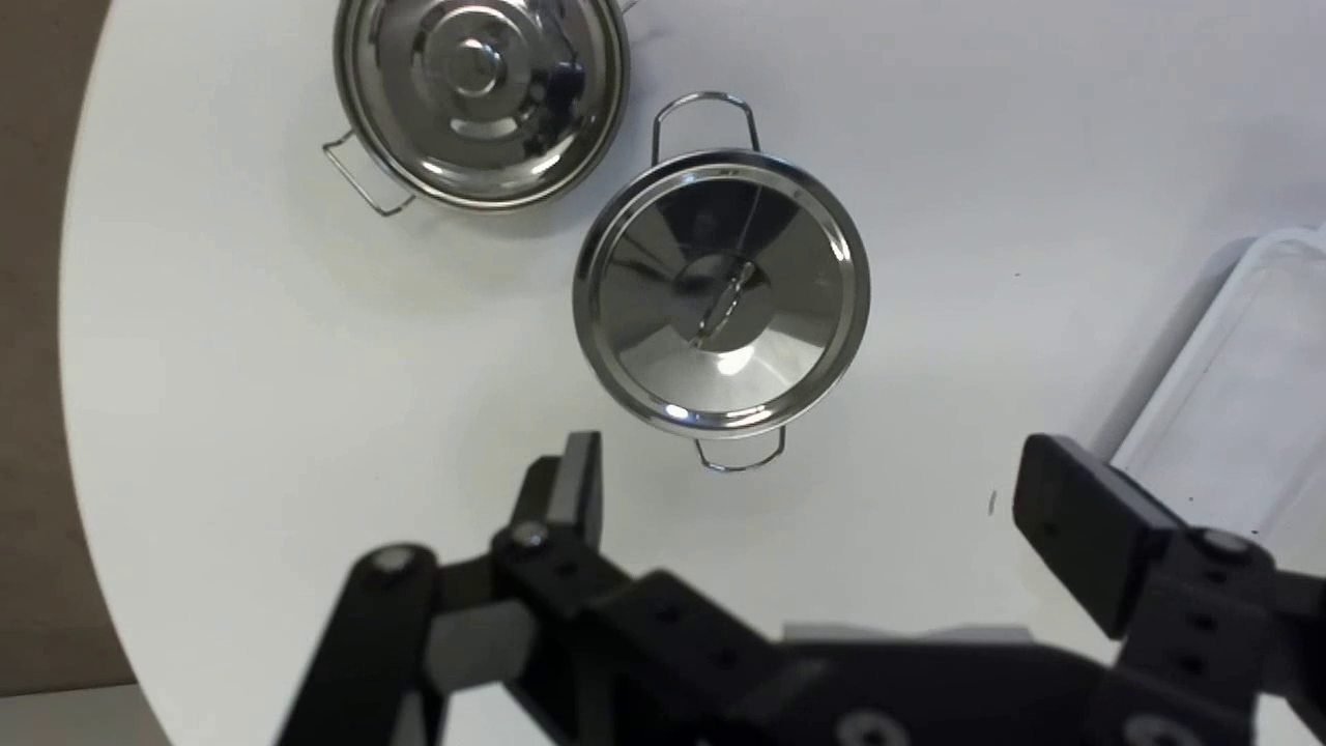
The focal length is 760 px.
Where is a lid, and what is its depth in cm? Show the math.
Location: (481, 81)
Opposite edges: (343, 104), (623, 104)
Size in pixels = 623 - 343 = 280 px
True size ≈ 9.8 cm
Depth = focal length × true size / size in pixels = 760 × 9.8 / 280 = 26.6 cm
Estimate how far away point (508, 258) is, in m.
0.32
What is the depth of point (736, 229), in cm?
24.4
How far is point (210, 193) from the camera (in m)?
0.31
